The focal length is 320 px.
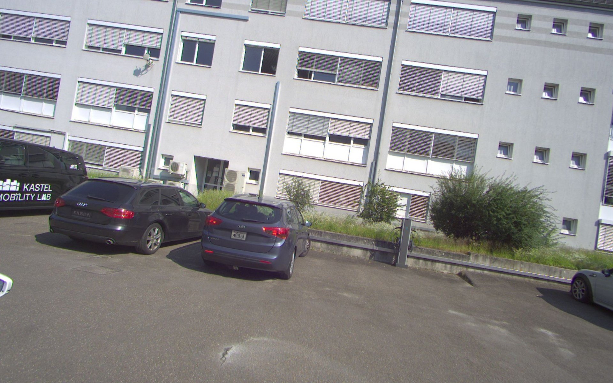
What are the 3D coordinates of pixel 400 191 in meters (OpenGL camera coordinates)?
(4.59, 0.43, -15.61)

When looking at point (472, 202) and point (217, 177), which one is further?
point (217, 177)

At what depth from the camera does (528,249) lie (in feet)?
32.1

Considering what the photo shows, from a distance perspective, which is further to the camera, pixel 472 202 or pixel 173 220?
pixel 472 202

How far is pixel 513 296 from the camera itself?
7787mm

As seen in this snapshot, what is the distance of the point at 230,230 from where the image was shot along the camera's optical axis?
18.3ft

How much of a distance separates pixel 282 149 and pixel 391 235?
7.73m

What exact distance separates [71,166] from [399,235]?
10490 mm

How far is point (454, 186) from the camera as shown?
1160cm

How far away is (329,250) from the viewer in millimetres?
10309

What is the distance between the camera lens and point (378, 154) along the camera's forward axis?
1560cm

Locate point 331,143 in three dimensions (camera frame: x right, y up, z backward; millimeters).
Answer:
(1209, 2775, -16005)

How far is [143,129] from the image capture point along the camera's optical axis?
54.8 feet

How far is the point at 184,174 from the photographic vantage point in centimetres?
1592

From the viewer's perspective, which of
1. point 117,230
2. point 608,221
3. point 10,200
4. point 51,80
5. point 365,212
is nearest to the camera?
point 117,230

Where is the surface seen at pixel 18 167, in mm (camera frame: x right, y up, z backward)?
(-7075, 778, -7686)

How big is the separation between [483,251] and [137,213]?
10.1 metres

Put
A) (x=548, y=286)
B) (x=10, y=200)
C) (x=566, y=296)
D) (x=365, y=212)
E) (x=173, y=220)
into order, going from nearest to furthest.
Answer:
(x=173, y=220), (x=10, y=200), (x=566, y=296), (x=548, y=286), (x=365, y=212)

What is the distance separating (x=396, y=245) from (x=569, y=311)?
4450 mm

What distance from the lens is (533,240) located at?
1044 cm

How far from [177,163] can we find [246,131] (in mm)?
3833

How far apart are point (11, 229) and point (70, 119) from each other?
41.9ft
